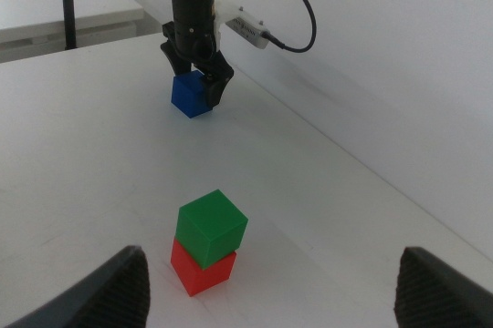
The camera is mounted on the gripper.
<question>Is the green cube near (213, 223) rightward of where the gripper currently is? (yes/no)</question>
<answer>no</answer>
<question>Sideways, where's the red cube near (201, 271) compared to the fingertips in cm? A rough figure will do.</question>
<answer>left 6 cm</answer>
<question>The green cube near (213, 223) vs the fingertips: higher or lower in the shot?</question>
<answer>higher</answer>
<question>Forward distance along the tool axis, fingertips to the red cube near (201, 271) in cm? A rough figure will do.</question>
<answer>~27 cm</answer>
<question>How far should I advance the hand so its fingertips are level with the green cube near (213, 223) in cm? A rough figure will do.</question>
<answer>~26 cm</answer>
